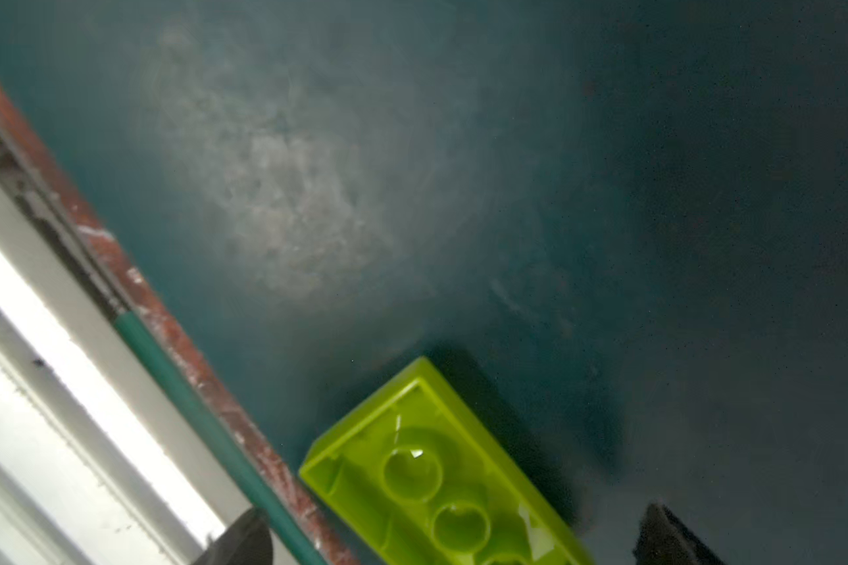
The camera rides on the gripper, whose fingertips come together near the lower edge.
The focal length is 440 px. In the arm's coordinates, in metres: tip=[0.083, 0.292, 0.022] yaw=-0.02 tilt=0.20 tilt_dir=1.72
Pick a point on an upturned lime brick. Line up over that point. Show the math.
Upturned lime brick: pixel (460, 529)
Spot straight below the gripper: (451, 528)
Offset right in the image ≈ 0.002 m
Offset up in the image ≈ -0.002 m
Image right, in the arm's axes = (cos(yaw), sin(yaw)) = (cos(-0.02), sin(-0.02)) = (1.000, -0.020)
Image up, in the arm's axes = (-sin(yaw), cos(yaw)) = (0.020, 1.000)
Move = offset right × image right + offset up × image up = 0.002 × (1.000, -0.020) + (-0.002) × (0.020, 1.000) = (0.002, -0.002) m
Goal = tip + move = (0.083, 0.292) + (0.002, -0.002) = (0.085, 0.290) m
Length of the move = √(0.002² + (-0.002)²) = 0.003 m
Lined up already (within 0.02 m)? 0.003 < 0.02, so yes
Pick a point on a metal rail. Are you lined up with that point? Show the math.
Metal rail: pixel (8, 319)
Spot straight below the gripper: (451, 528)
Offset right in the image ≈ -0.098 m
Offset up in the image ≈ 0.040 m
Image right, in the arm's axes = (cos(yaw), sin(yaw)) = (cos(-0.02), sin(-0.02)) = (1.000, -0.020)
Image up, in the arm's axes = (-sin(yaw), cos(yaw)) = (0.020, 1.000)
Move = offset right × image right + offset up × image up = -0.098 × (1.000, -0.020) + 0.040 × (0.020, 1.000) = (-0.097, 0.042) m
Goal = tip + move = (0.083, 0.292) + (-0.097, 0.042) = (-0.014, 0.334) m
Length of the move = √((-0.097)² + 0.042²) = 0.106 m
Lined up (within 0.02 m)? 0.106 ≥ 0.02, so no
